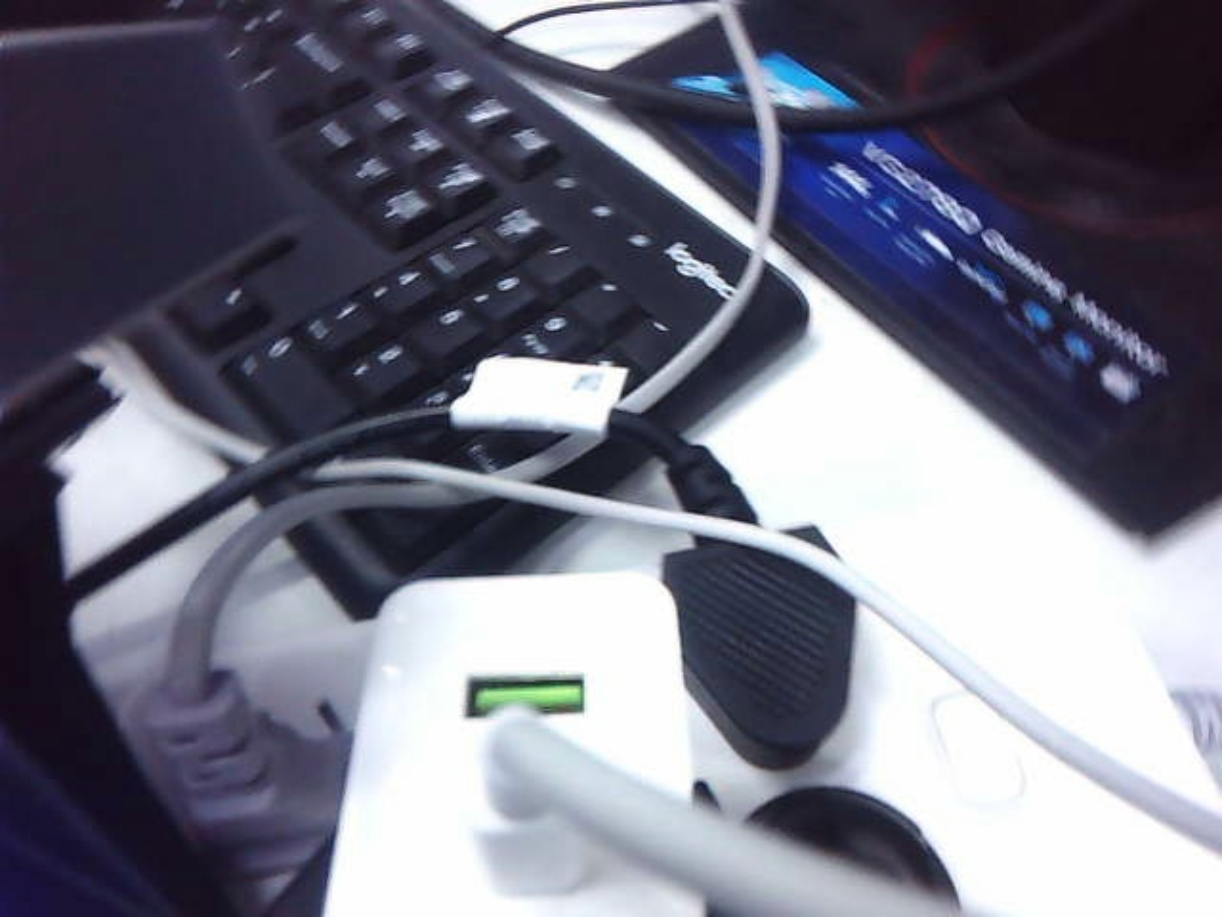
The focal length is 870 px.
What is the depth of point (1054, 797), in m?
0.154
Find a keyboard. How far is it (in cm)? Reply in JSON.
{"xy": [472, 230], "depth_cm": 24.7}
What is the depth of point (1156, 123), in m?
0.277
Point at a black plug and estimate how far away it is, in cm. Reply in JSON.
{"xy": [766, 625], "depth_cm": 15.2}
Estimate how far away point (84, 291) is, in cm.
6.5
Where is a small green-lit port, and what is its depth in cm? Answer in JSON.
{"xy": [545, 692], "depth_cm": 8.5}
